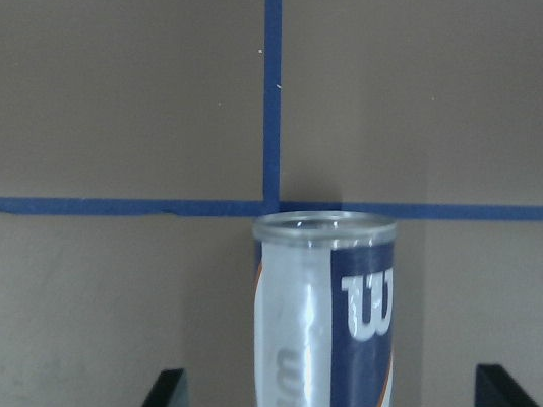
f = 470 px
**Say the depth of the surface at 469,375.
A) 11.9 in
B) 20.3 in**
A

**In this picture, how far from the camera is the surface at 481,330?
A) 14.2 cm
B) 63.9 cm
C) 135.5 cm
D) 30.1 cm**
D

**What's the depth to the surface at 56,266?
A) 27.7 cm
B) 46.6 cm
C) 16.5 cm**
A

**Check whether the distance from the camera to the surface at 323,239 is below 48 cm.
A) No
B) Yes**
B

